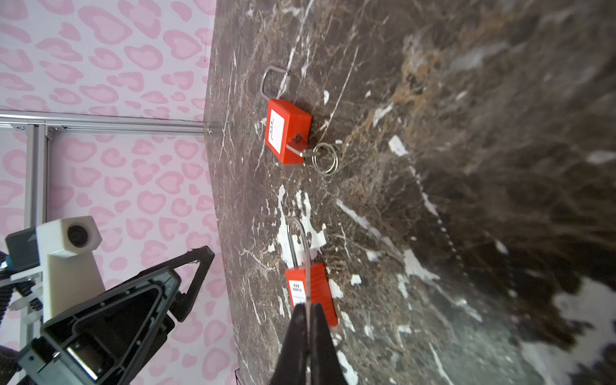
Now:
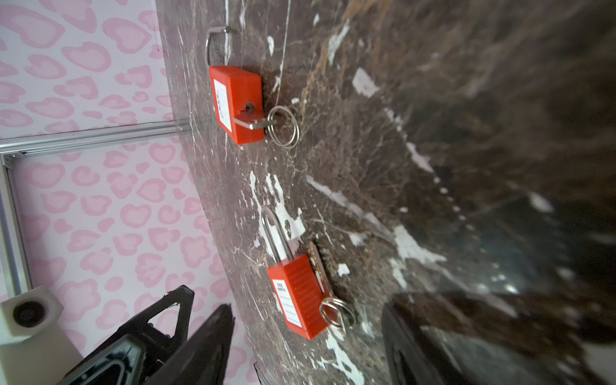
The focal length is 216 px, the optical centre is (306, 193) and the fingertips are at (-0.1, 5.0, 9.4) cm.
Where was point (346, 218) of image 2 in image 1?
[366, 238]
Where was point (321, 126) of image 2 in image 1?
[357, 166]
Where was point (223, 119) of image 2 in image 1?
[272, 141]
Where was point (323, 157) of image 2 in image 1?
[354, 188]
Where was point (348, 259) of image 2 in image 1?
[362, 271]
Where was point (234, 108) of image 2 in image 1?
[287, 136]
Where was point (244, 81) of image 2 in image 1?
[299, 118]
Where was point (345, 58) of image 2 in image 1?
[385, 125]
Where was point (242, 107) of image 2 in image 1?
[293, 136]
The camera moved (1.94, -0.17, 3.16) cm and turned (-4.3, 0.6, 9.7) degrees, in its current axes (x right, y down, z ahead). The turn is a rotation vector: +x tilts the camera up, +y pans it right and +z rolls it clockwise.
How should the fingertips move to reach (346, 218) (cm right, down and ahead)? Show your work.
In image 1: (366, 238)
Lens distortion: small
Corrected for the turn = (366, 238) rotated by (4.3, -0.6, -9.7) degrees = (368, 211)
Disparity in x = 368 - 346 = 22 px
Pixels from centre = 368 - 306 = 62 px
Depth = (focal length * move right - pixels from centre * move ahead) / disparity = (216 * 1.94 - 62 * 3.16) / 22 = (419.04 - 195.92) / 22 = 223.12 / 22 = 10.1 cm
Right of the camera = (x - centre x) * depth / focal length = (346 - 306) * 10.1 / 216 = 1.9 cm
Down from the camera = (y - centre y) * depth / focal length = (218 - 193) * 10.1 / 216 = 1.2 cm
Offset = (right, down, depth) - fingertips = (1.9, 1.2, 10.1) - (-0.1, 5.0, 9.4) = (2.0, -3.8, 0.7) cm
Is that point where the fingertips would close? no
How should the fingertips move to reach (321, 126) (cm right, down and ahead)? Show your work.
In image 1: (357, 166)
Lens distortion: small
Corrected for the turn = (357, 166) rotated by (4.3, -0.6, -9.7) degrees = (349, 141)
Disparity in x = 349 - 321 = 28 px
Pixels from centre = 349 - 306 = 43 px
Depth = (focal length * move right - pixels from centre * move ahead) / disparity = (216 * 1.94 - 43 * 3.16) / 28 = (419.04 - 135.88) / 28 = 283.16 / 28 = 10.1 cm
Right of the camera ≈ 0.7 cm
Down from the camera ≈ -2.9 cm
Offset = (right, down, depth) - fingertips = (0.7, -2.9, 10.1) - (-0.1, 5.0, 9.4) = (0.8, -7.9, 0.7) cm
Is that point where the fingertips would close? no
